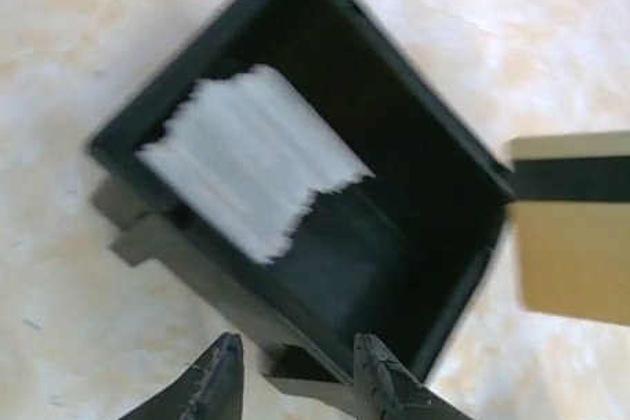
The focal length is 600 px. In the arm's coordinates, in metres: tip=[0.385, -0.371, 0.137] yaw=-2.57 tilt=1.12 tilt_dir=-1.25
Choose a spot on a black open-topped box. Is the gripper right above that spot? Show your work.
Black open-topped box: at (379, 271)
Going straight down, the gripper lands at: (167, 364)
Offset right in the image ~ 0.111 m
Offset up in the image ~ 0.050 m
Image right, in the arm's axes = (cos(yaw), sin(yaw)) = (cos(-2.57), sin(-2.57)) = (-0.841, -0.541)
Image up, in the arm's axes = (-sin(yaw), cos(yaw)) = (0.541, -0.841)
Move = offset right * image right + offset up * image up = 0.111 * (-0.841, -0.541) + 0.050 * (0.541, -0.841) = (-0.066, -0.102) m
Target = tip + move = (0.385, -0.371) + (-0.066, -0.102) = (0.319, -0.473) m
Length of the move = sqrt((-0.066)**2 + (-0.102)**2) = 0.121 m
Lined up (within 0.02 m)? 0.121 >= 0.02, so no
